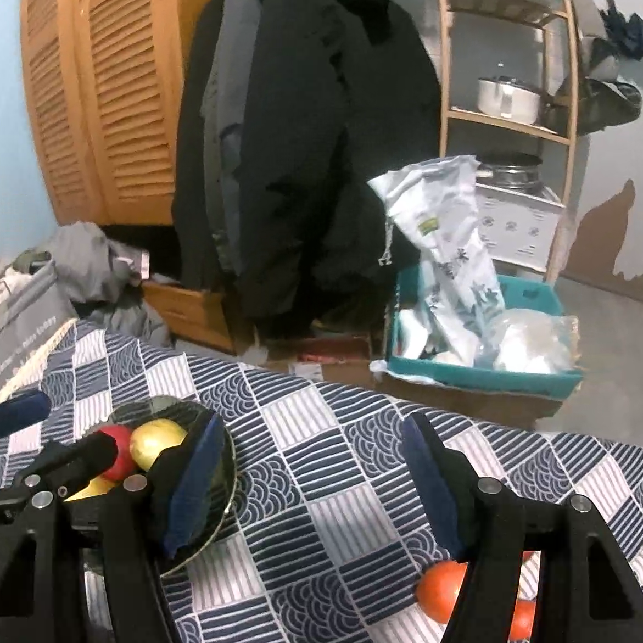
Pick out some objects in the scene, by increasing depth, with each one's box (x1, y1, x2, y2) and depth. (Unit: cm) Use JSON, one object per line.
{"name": "orange tomato", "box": [416, 561, 467, 624], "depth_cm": 21.0}
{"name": "yellow fruit", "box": [130, 418, 186, 471], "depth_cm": 32.3}
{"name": "black wire bowl", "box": [88, 396, 238, 577], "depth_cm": 34.3}
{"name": "white plastic bag", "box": [369, 155, 505, 366], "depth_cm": 48.5}
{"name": "white plastic bag", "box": [488, 309, 579, 374], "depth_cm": 49.2}
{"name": "white pot", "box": [478, 77, 540, 125], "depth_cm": 49.5}
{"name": "teal plastic bin", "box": [388, 267, 583, 400], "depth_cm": 63.2}

